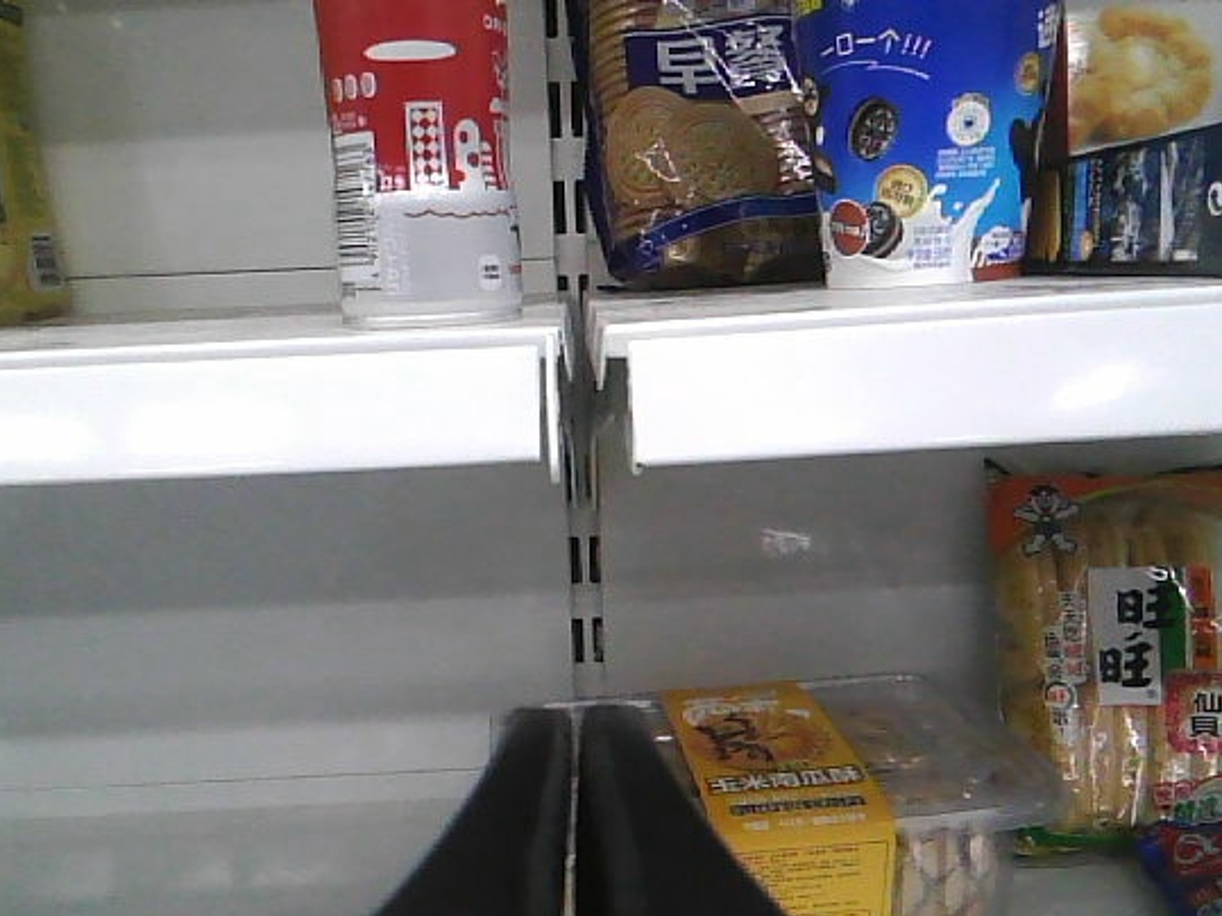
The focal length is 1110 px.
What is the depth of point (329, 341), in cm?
29.5
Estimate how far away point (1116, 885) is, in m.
0.55
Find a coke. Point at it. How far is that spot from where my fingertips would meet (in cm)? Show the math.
Where the fingertips would meet: at (577, 789), depth ≈ 12.0 cm
Coke: at (420, 159), depth ≈ 31.1 cm
Ahead = object depth - fingertip depth = 31.1 - 12.0 = 19.1 cm
Right of the fingertips ≈ -4.4 cm
Down from the fingertips ≈ -12.8 cm
Straight-line distance = √(ahead² + right² + down²) = √(19.1² + (-4.4)² + (-12.8)²) = 23.4 cm
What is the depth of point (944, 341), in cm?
27.4
